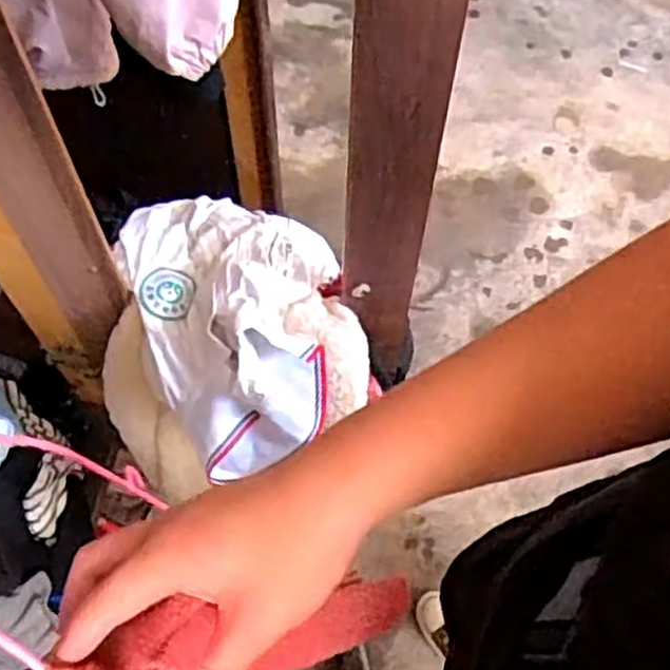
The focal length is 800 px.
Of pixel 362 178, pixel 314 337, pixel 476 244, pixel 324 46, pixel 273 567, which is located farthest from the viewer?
pixel 324 46

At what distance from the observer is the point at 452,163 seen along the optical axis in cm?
182.7

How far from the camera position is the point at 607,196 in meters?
1.780

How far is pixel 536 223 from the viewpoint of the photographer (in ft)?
5.758

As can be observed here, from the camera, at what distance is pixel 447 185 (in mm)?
1800

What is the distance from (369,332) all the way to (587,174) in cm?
112.2

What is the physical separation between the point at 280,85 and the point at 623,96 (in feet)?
2.566

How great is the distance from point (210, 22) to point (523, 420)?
0.669 metres

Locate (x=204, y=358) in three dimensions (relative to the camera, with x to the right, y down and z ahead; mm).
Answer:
(-128, 23, 779)

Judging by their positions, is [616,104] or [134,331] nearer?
[134,331]

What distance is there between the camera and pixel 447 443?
0.368 meters

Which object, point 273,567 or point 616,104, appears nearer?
point 273,567

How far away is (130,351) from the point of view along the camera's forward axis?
822mm

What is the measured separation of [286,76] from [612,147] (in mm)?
751

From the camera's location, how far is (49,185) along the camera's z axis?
2.133 feet

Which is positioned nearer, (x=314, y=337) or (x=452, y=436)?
(x=452, y=436)

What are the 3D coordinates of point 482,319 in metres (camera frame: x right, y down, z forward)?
(0.298, -0.030, 1.658)

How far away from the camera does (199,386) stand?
77.4cm

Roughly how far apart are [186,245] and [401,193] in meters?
0.254

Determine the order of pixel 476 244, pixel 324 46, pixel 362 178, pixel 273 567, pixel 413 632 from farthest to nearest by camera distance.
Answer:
pixel 324 46, pixel 476 244, pixel 413 632, pixel 362 178, pixel 273 567

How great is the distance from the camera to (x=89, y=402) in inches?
41.64

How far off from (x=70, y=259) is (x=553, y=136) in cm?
139.8

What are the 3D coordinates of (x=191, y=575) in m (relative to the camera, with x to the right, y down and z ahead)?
(-0.065, 0.109, 0.355)
